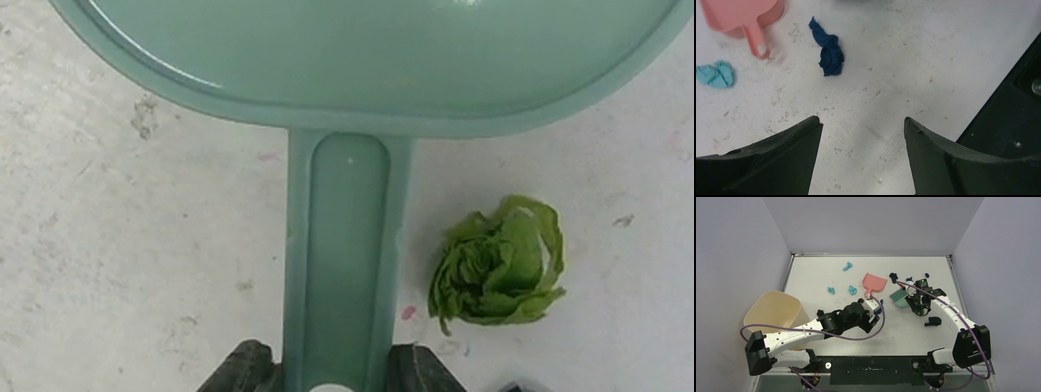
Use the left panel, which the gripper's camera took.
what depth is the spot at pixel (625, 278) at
24.3 cm.
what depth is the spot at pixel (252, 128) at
20.9 cm.
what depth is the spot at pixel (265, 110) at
12.2 cm.
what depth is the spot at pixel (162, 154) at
20.8 cm.
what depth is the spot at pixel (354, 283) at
13.7 cm.
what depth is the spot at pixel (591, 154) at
22.6 cm.
